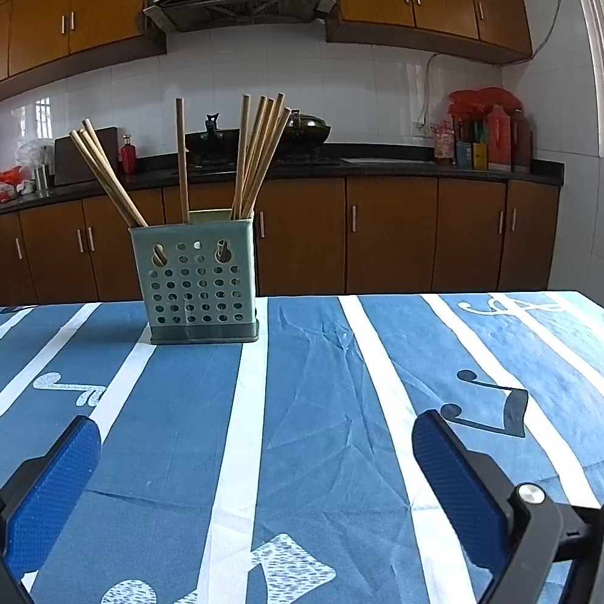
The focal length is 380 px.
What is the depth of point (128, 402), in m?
0.331
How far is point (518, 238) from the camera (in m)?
1.457
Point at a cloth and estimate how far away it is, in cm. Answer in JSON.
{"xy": [256, 541], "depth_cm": 19.8}
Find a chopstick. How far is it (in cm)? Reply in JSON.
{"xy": [235, 208], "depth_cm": 36.9}
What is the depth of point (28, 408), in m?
0.318
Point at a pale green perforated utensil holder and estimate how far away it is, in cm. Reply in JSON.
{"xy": [195, 269], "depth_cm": 39.4}
